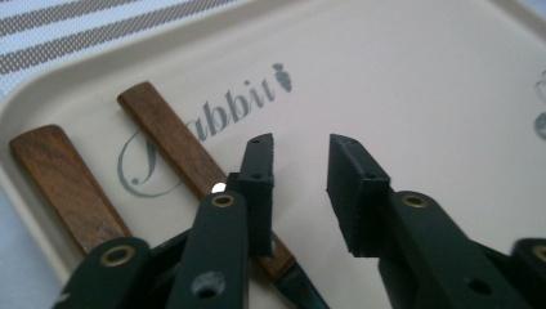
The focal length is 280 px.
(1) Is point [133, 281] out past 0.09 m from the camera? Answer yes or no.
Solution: no
